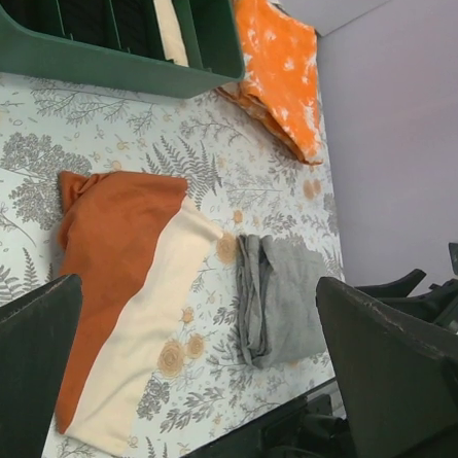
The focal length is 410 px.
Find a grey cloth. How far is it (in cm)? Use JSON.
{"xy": [279, 273], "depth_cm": 57.2}
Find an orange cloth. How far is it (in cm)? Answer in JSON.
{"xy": [277, 92], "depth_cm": 64.9}
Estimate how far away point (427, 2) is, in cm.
77.3
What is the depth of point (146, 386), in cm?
42.5
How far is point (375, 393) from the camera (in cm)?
10.0
